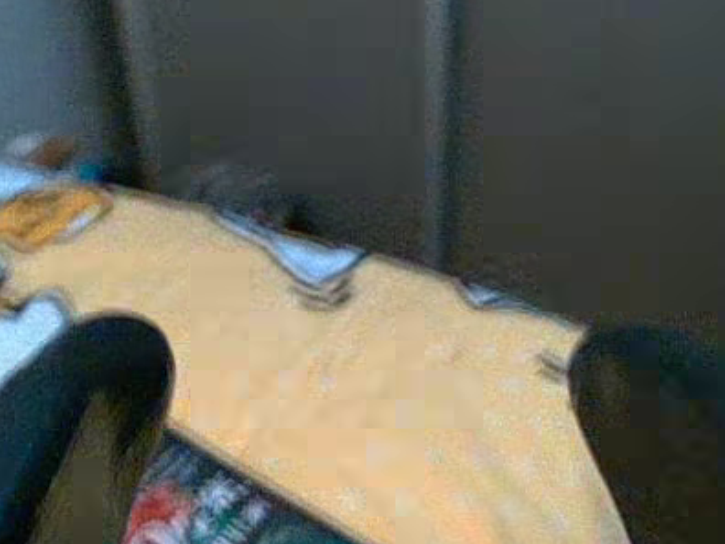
> 0.24 meters — is the spot at pixel (101, 279) closer than that to the camera? Yes or no?
no
> What depth does the camera see the spot at pixel (661, 455) at?
0.086 meters
> Give me the difference in range between the spot at pixel (464, 41) and the spot at pixel (398, 508), the first being farther.
0.802 meters
> Compared with the spot at pixel (205, 228), is the spot at pixel (43, 521) closer to the camera? Yes or no?
yes
> Estimate how far from the lens the spot at pixel (432, 141) is.
1.202 meters
